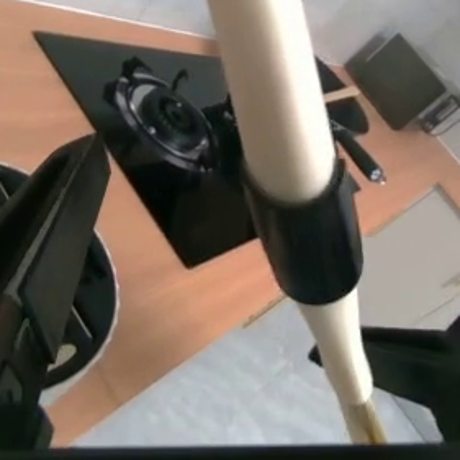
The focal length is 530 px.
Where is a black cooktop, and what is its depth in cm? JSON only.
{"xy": [192, 198], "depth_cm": 78.5}
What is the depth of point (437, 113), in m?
2.026
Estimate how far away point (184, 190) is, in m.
0.782
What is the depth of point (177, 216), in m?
0.732
